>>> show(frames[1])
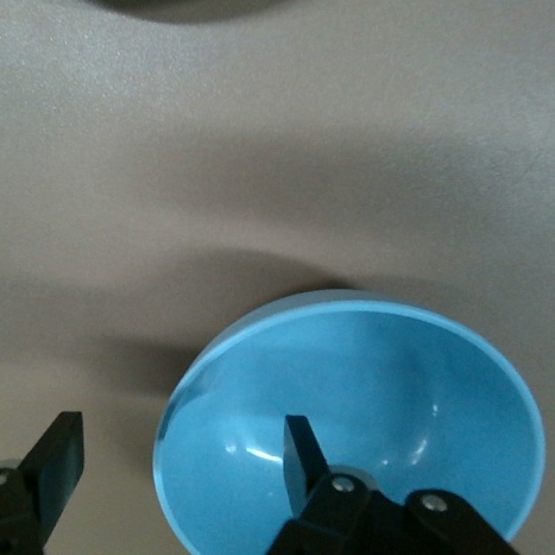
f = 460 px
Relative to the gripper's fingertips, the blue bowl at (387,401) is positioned nine centimetres right, zero centimetres up and four centimetres forward.
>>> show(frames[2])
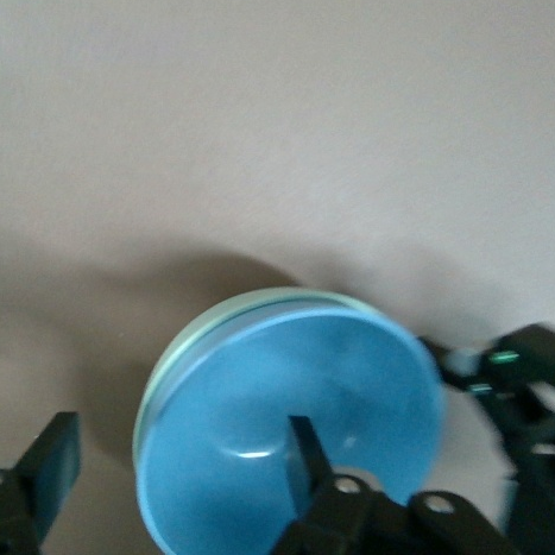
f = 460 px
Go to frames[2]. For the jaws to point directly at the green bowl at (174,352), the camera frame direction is up.
